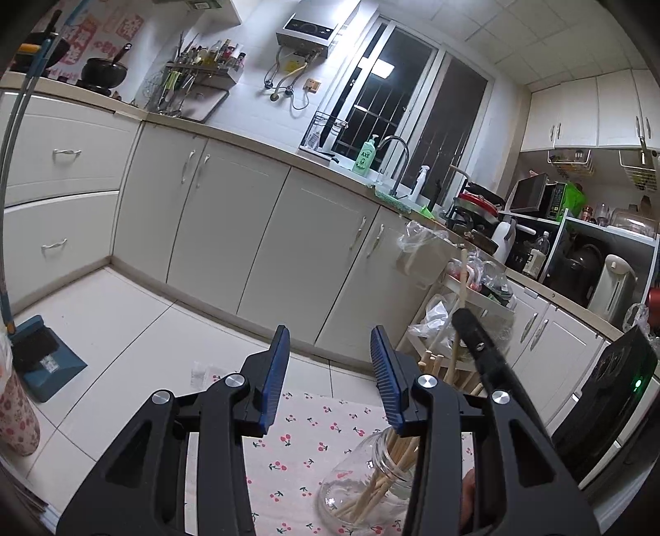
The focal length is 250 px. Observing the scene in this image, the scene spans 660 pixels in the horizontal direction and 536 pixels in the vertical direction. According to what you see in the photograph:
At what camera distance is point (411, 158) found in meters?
1.534

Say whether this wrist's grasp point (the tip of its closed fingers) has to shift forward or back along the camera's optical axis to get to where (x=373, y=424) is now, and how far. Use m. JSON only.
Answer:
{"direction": "forward", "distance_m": 0.194}

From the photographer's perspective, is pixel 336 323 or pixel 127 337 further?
pixel 336 323

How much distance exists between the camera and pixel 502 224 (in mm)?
1168

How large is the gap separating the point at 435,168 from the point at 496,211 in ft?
1.821

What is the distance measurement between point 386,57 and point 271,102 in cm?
93.2

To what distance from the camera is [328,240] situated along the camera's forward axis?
0.987 metres

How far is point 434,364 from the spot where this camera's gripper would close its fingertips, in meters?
0.117

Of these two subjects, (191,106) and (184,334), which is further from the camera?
(191,106)

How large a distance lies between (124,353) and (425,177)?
1806mm

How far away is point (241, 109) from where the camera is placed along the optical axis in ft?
4.156

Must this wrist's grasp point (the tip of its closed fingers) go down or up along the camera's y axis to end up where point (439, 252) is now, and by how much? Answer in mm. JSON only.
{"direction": "up", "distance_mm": 96}

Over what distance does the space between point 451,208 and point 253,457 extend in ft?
5.439

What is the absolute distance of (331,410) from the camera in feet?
1.066

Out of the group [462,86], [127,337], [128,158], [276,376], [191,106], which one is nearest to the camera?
[276,376]

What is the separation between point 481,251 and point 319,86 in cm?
130.2

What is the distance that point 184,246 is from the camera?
0.964 metres

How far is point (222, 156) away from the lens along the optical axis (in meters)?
0.866

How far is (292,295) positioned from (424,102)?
157.2 centimetres

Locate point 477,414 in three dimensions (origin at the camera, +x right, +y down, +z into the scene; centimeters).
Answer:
(5.2, 5.1, 6.6)

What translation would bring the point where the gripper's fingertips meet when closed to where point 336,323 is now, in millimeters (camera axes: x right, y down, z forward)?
(38, 203, 965)

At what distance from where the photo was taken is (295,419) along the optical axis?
0.934ft

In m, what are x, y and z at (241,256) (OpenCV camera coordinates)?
(-0.351, -0.050, 0.992)

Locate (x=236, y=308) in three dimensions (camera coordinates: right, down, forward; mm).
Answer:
(-401, 174, 1063)

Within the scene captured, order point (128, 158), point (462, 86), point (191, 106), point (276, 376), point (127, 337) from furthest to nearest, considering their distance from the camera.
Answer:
point (462, 86)
point (191, 106)
point (128, 158)
point (127, 337)
point (276, 376)

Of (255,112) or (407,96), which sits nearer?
(255,112)

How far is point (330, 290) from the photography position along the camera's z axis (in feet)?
3.436
